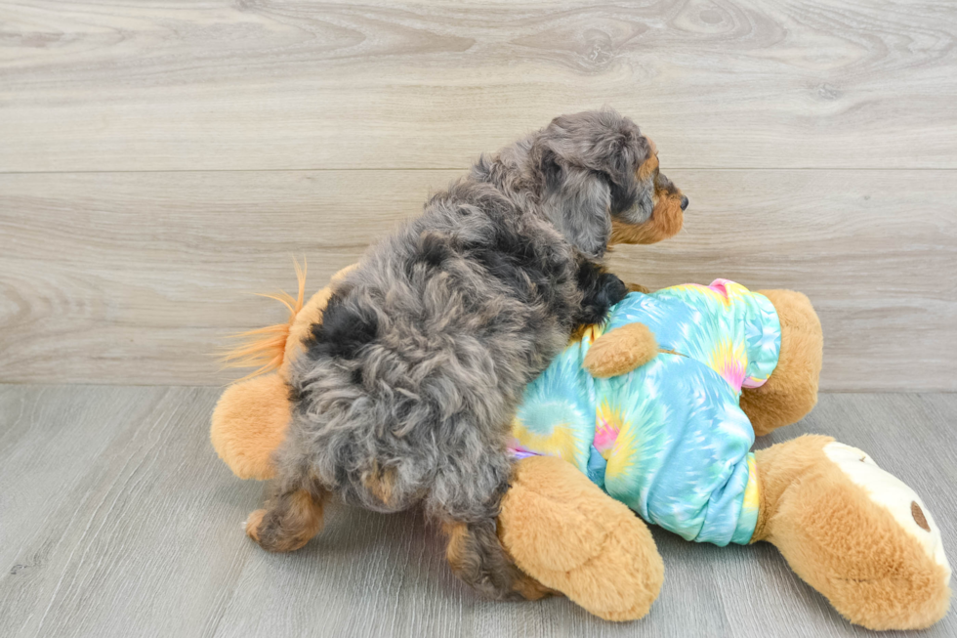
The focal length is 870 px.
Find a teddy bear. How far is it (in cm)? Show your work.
Position in the image: (662, 454)
Edge pixels: (228, 361), (926, 507)
Span in the image = √((926 - 228)² + (507 - 361)²) = 713 px
True span ≈ 47.8 cm
Depth = focal length · true span / span in the image = 870 · 47.8 / 713 = 58.3 cm
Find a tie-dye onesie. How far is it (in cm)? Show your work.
Position in the image: (666, 410)
Edge pixels: (602, 487), (762, 295)
Span in the image = √((762 - 602)² + (487 - 295)²) = 250 px
True span ≈ 17.1 cm
Depth = focal length · true span / span in the image = 870 · 17.1 / 250 = 59.5 cm
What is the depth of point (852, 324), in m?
0.813
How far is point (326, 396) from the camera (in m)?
0.547
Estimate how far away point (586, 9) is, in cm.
72.1
